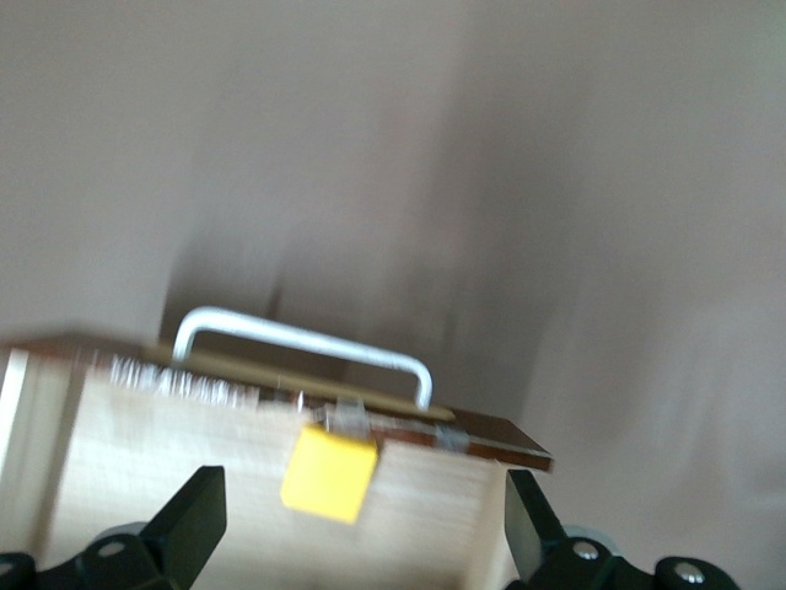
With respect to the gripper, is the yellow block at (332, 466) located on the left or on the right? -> Left
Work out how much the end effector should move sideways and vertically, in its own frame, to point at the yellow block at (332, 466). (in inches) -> Left 1.2 inches / down 2.2 inches
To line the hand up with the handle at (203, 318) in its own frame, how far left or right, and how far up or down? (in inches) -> Left 4.7 inches / up 1.4 inches
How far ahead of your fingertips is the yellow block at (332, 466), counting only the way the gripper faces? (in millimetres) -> 133 millimetres
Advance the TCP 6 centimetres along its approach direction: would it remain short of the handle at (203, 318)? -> Yep
